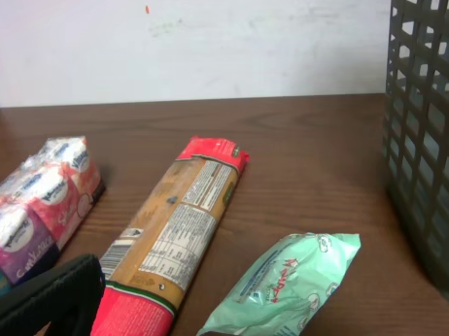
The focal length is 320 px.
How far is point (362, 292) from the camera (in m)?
0.265
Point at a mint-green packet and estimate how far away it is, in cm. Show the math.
Location: (292, 279)
Edge pixels: (253, 264), (313, 314)
Span in the image = √((313 − 253)² + (314 − 264)²) = 78 px
Real span ≈ 5.6 cm
Depth = focal length × real span / span in the image = 320 × 5.6 / 78 = 23.0 cm
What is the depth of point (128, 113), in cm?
59.0
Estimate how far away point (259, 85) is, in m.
0.601
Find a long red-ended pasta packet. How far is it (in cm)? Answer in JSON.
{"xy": [151, 258], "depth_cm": 26.7}
